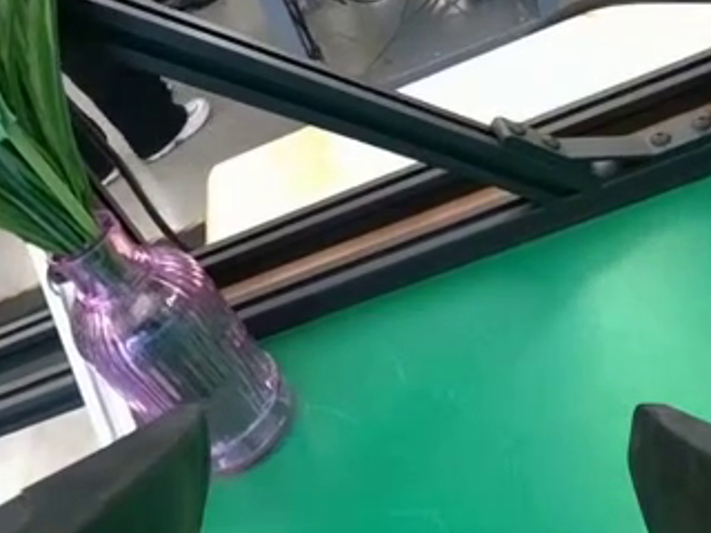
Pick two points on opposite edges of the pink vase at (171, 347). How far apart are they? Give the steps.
True size: about 5.6 cm
Opposite edges: (118, 390), (225, 306)
Size in the image = sqrt((225 - 118)^2 + (390 - 306)^2) = 136 px
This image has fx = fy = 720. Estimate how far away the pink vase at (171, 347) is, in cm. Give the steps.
Depth = focal length * true size / size in the image = 720 * 5.6 / 136 = 29.6 cm
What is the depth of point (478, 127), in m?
0.33
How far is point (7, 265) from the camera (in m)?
2.31
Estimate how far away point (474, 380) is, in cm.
32.5
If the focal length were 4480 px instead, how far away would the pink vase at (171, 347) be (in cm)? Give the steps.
Depth = focal length * true size / size in the image = 4480 * 5.6 / 136 = 184.5 cm
